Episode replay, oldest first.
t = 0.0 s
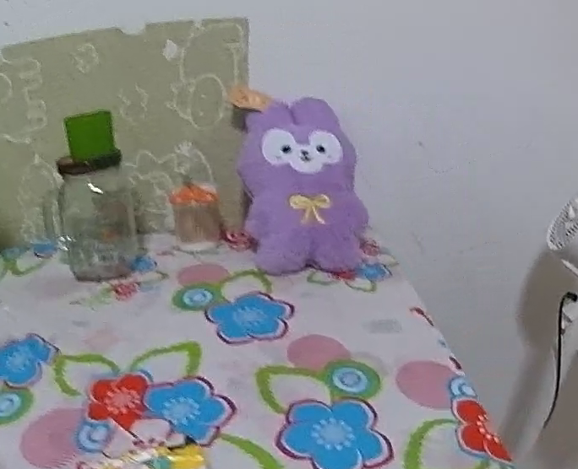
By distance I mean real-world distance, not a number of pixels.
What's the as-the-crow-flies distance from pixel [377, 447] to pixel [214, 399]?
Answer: 12.7 centimeters
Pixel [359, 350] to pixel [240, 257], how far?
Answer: 22.3 centimeters
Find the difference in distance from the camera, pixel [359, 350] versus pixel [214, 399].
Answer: 6.5 centimeters
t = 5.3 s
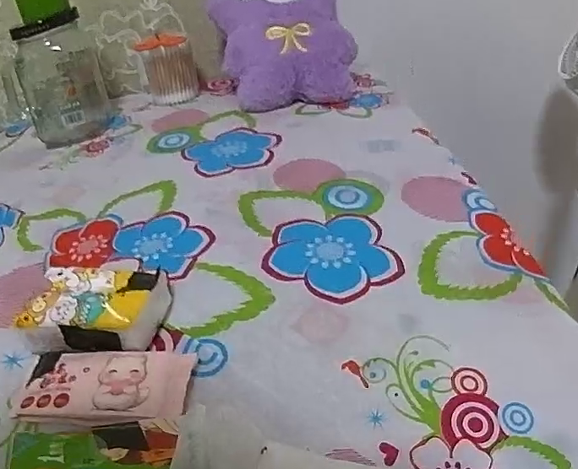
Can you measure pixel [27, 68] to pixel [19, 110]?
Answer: 18.0 centimeters
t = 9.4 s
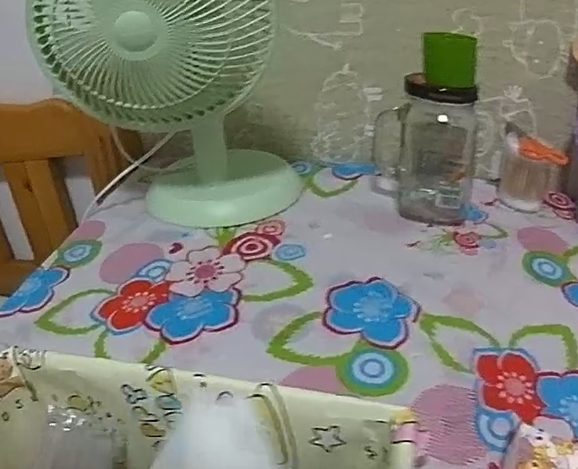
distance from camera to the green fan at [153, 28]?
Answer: 37.9 centimeters
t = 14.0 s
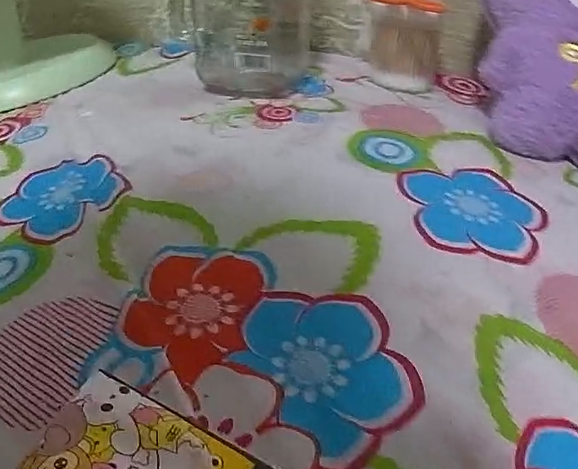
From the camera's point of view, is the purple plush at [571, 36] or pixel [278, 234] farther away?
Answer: the purple plush at [571, 36]
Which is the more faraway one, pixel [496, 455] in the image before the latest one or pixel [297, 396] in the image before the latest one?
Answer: pixel [496, 455] in the image before the latest one
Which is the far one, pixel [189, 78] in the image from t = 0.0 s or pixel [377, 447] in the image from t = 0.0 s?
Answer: pixel [189, 78] in the image from t = 0.0 s
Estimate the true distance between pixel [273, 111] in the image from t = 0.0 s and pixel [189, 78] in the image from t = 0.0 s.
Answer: 11.3 centimeters
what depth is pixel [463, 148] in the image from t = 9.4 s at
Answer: 47.1 centimeters
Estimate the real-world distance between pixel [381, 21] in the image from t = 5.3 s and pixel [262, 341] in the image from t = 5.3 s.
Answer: 51.7 centimeters
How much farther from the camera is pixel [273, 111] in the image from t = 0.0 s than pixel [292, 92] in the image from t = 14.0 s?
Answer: 24.4 centimeters
